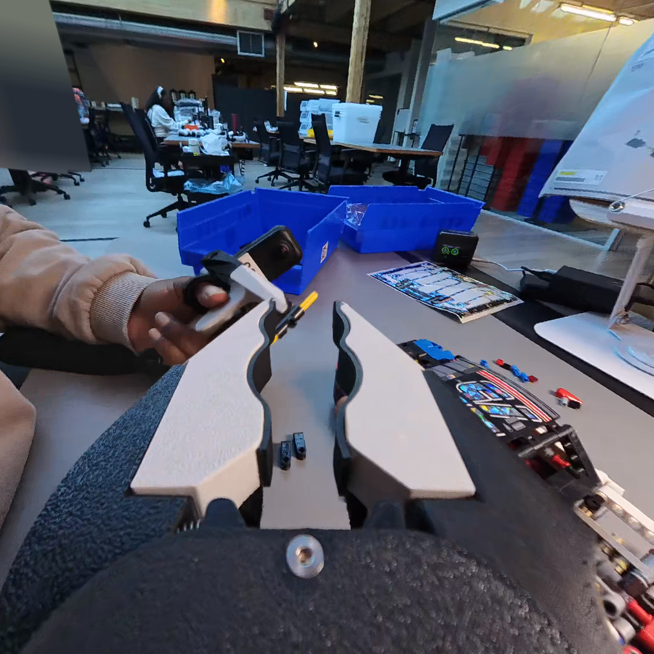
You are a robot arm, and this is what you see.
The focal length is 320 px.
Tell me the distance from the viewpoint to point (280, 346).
roughly 37.7 centimetres
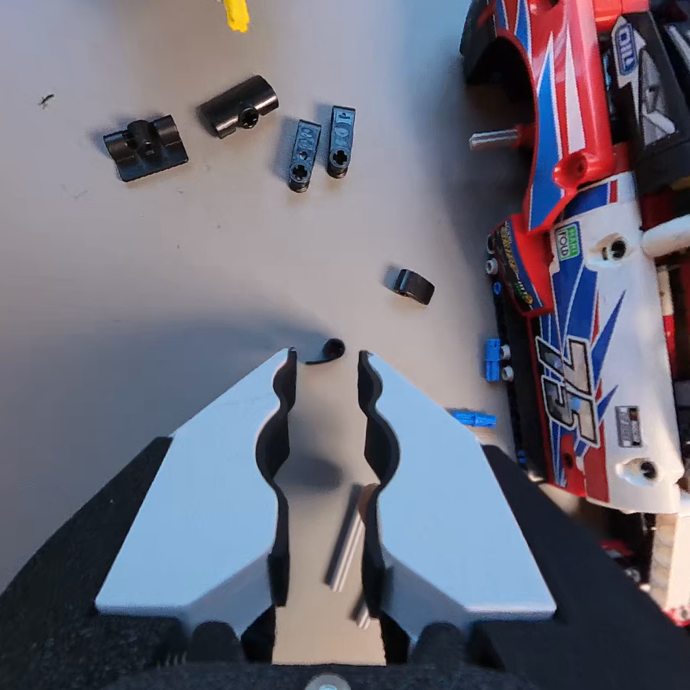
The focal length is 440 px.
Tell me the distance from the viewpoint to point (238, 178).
roughly 16.4 centimetres
